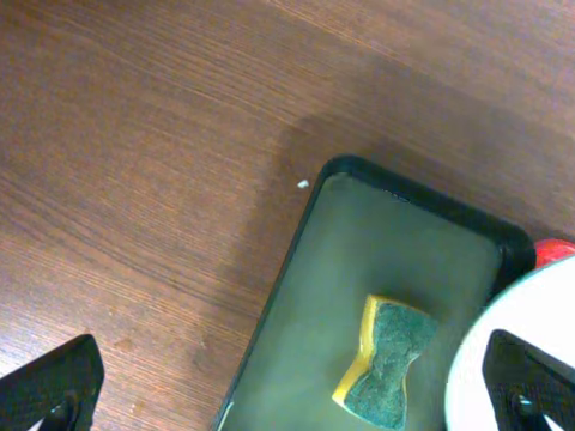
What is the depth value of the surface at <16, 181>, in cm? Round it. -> 33 centimetres from the camera.
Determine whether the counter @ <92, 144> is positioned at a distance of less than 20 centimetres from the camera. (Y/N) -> N
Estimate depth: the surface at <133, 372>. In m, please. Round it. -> Maybe 0.31 metres.
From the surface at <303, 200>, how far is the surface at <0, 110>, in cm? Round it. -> It comes to 27 centimetres.
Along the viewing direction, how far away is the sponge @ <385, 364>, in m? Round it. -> Estimated at 0.18 metres.
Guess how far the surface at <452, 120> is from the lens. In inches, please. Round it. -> 14 inches from the camera.
